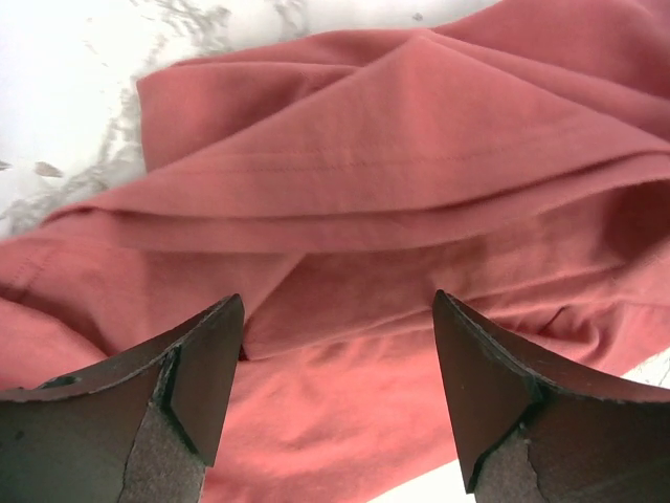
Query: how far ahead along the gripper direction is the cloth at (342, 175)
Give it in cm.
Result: About 3.3 centimetres
